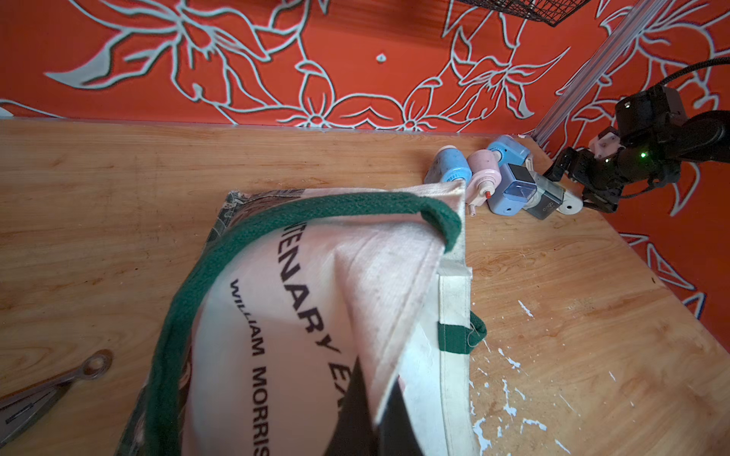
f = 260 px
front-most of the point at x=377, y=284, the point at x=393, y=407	point at x=393, y=407
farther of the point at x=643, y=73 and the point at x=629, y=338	point at x=643, y=73
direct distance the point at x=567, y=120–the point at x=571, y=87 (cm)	8.1
